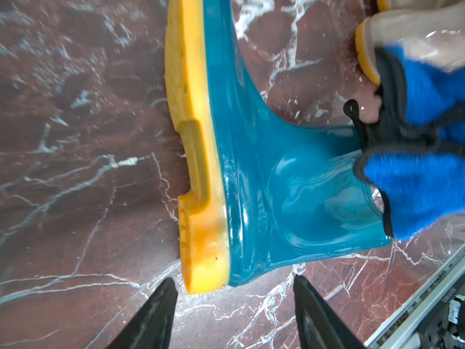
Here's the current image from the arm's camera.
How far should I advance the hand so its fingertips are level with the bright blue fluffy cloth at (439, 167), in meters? The bright blue fluffy cloth at (439, 167): 0.064 m.
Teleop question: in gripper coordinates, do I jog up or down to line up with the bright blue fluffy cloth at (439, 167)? It's up in the gripper's frame.
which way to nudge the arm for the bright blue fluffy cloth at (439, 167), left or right Right, as far as I can tell.
